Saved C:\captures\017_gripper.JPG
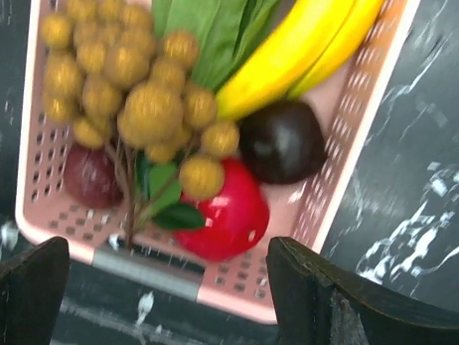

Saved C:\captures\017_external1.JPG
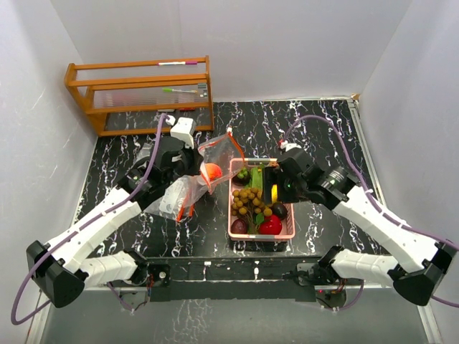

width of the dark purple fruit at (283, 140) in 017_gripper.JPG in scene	54 mm
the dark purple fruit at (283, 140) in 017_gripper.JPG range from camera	249 mm
